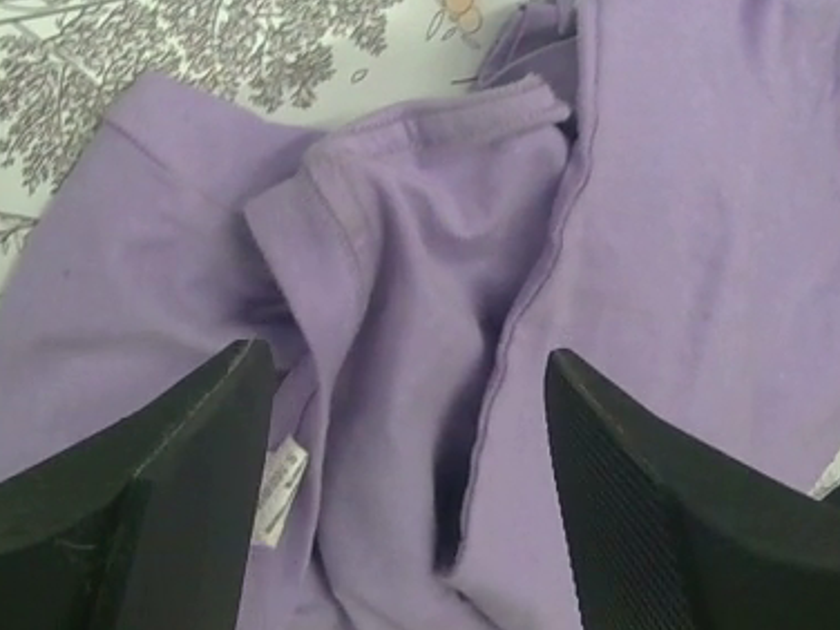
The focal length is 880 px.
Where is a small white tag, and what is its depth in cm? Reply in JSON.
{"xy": [284, 468], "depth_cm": 22.4}
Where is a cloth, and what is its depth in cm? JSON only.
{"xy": [807, 132], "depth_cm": 35.2}
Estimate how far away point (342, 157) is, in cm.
20.1
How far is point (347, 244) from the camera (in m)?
0.205
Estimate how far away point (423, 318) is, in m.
0.218
